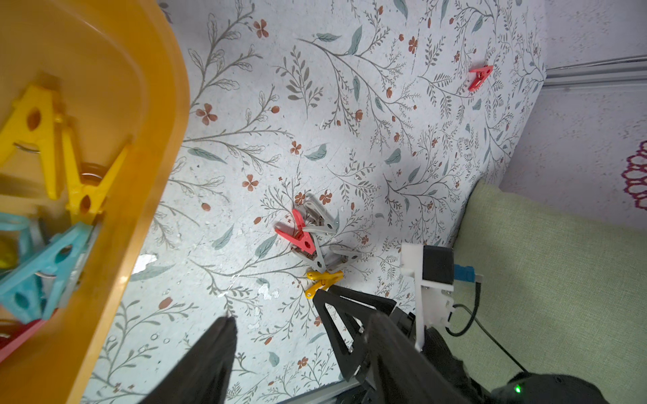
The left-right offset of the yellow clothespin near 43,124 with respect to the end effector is 13.9 cm left.
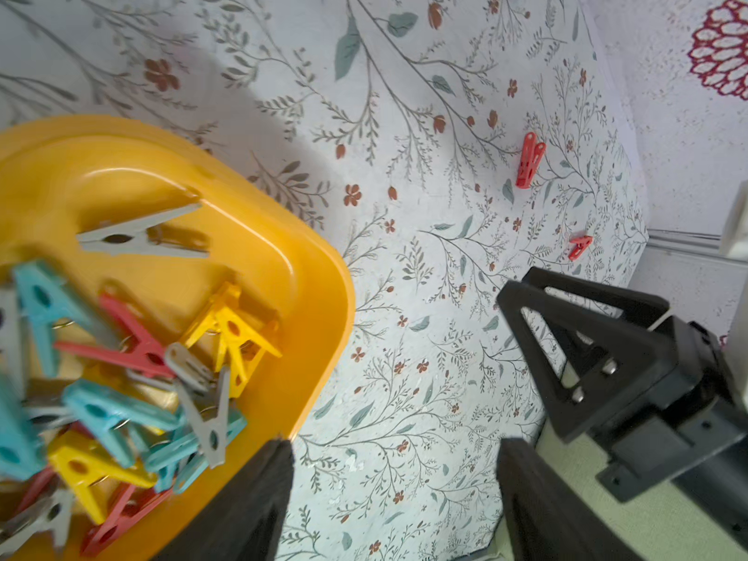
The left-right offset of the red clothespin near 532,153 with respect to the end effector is 15.1 cm right.
